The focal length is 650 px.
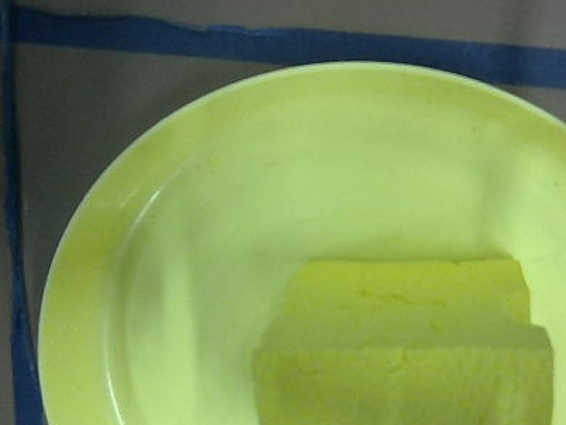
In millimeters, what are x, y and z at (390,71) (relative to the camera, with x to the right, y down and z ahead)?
(29, -38, 176)

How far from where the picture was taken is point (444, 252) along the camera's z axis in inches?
7.56

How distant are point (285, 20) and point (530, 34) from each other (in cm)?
6.9

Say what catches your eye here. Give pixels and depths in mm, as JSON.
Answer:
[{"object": "yellow plate", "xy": [172, 303], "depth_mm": 214}, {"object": "yellow foam block", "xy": [409, 415], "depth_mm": 145}]

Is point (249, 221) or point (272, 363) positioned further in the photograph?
point (249, 221)

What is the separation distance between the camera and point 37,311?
0.749 ft

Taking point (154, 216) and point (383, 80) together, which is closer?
point (383, 80)

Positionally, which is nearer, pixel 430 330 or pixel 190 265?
pixel 430 330

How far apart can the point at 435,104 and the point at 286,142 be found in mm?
45

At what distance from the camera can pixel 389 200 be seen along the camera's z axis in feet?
0.63

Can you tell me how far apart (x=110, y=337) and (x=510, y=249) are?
0.427 ft

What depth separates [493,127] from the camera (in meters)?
0.18

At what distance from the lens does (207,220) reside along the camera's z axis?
0.20m

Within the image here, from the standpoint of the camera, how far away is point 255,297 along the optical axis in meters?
0.21

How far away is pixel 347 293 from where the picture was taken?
17.9 cm

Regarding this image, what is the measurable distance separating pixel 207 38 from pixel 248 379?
0.11 m

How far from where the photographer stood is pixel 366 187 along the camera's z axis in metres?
0.19

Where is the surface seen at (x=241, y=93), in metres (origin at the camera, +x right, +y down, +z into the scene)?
(-0.011, -0.033, 0.187)
